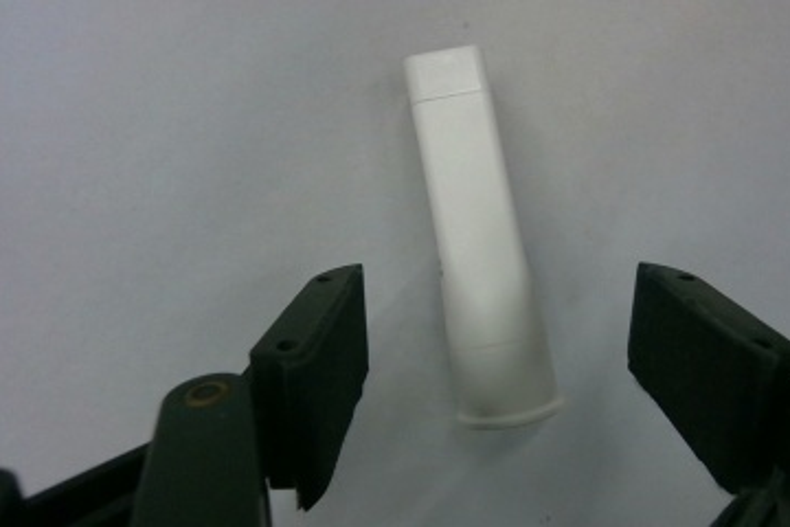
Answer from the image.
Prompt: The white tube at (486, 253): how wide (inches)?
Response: I'd say 0.7in.

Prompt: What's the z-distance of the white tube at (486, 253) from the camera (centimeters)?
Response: Depth: 11.0cm.

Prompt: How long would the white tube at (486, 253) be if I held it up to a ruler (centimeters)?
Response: It measures roughly 8.9cm.

